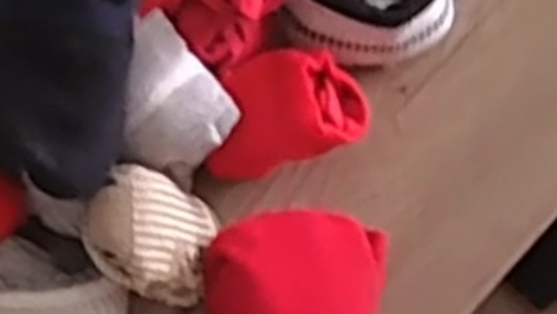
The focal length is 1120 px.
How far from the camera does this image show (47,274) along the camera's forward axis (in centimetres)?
51.6

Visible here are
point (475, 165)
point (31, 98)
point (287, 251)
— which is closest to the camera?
point (31, 98)

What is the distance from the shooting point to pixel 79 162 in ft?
1.542

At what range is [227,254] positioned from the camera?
1.662ft

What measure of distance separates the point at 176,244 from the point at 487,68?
184mm

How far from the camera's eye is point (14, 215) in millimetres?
517

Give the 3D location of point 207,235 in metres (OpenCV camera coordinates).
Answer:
(-0.034, 0.037, 0.535)

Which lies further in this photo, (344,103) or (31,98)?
(344,103)

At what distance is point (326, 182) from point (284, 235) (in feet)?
0.182

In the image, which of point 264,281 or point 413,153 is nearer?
point 264,281

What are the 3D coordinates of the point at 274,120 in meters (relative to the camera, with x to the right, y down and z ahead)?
(-0.002, -0.017, 0.524)

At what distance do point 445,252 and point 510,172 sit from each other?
53mm

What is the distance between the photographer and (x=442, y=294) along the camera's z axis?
548mm

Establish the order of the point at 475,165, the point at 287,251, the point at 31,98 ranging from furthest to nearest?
the point at 475,165 → the point at 287,251 → the point at 31,98

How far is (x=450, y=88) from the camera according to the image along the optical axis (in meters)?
0.568

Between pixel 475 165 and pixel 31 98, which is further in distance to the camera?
pixel 475 165

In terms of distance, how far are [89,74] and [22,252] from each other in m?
0.100

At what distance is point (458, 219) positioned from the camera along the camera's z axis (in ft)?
1.827

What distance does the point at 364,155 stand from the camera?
562 millimetres

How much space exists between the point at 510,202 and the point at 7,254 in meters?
0.244

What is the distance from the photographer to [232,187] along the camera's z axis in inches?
22.01

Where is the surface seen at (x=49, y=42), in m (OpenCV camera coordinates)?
(-0.094, -0.047, 0.461)

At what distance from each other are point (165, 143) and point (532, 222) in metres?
0.187
